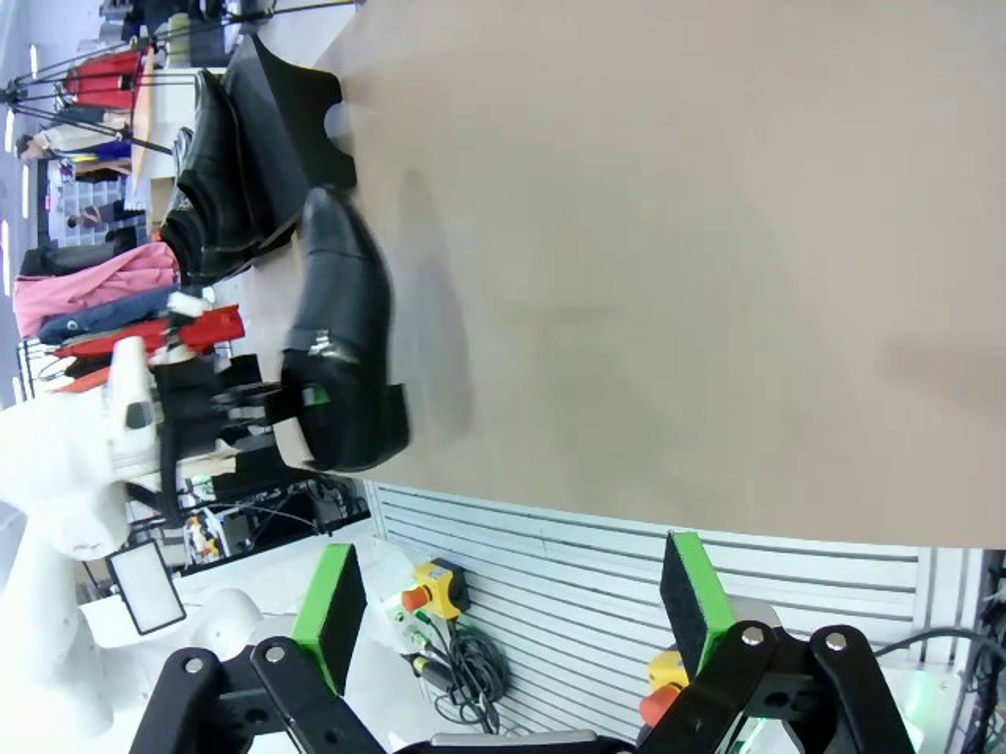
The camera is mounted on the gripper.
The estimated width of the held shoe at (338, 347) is 9 centimetres.
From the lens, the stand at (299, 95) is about 59 centimetres away.
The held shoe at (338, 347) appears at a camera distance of 48 centimetres.
